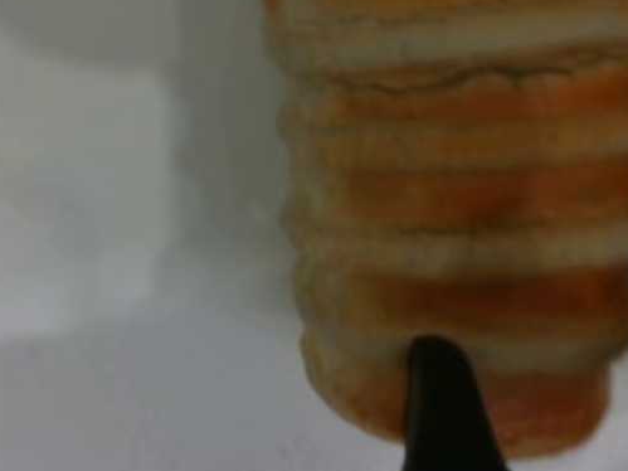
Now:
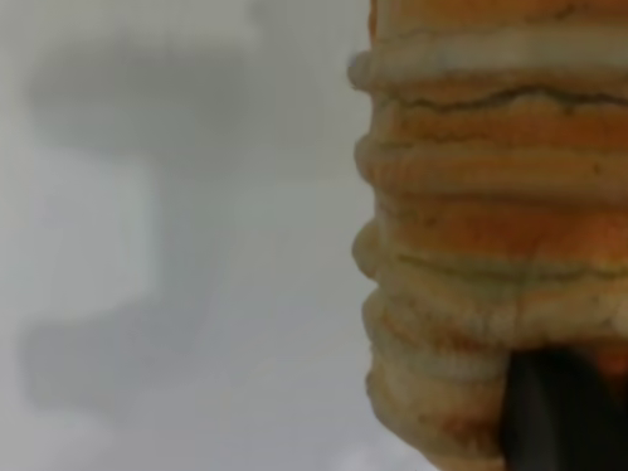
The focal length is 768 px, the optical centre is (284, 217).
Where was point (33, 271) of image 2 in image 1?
out of view
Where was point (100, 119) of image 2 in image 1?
out of view
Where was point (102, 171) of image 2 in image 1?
out of view
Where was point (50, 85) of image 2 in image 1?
out of view
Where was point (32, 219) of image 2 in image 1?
out of view
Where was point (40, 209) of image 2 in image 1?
out of view
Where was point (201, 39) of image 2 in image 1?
out of view
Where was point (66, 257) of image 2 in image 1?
out of view
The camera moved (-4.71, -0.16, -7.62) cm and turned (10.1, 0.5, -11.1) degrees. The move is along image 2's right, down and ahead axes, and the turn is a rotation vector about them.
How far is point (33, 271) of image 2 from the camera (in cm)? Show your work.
In image 1: out of view, so can't triangulate
Depth ≈ 22.1 cm
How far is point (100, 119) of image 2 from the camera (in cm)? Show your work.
In image 1: out of view, so can't triangulate
Depth ≈ 21.8 cm
